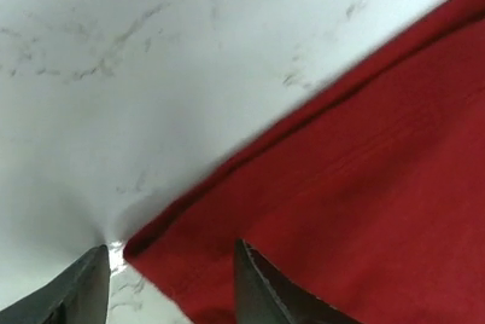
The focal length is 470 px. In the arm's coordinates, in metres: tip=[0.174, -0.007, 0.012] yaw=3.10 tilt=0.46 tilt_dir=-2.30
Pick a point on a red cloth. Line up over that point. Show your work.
Red cloth: pixel (398, 196)
Going straight down, the gripper lands at: (164, 249)
Offset right in the picture ~ 0.088 m
Offset up in the picture ~ 0.006 m
Picture right, in the arm's axes = (cos(yaw), sin(yaw)) = (cos(3.10), sin(3.10)) = (-0.999, 0.042)
Picture up, in the arm's axes = (-sin(yaw), cos(yaw)) = (-0.042, -0.999)
Move = offset right * picture right + offset up * picture up = 0.088 * (-0.999, 0.042) + 0.006 * (-0.042, -0.999) = (-0.088, -0.002) m
New position = tip + move = (0.174, -0.007) + (-0.088, -0.002) = (0.086, -0.009) m
Distance to move = sqrt((-0.088)**2 + (-0.002)**2) = 0.088 m
Lined up before moving (within 0.02 m)? 0.088 >= 0.02, so no
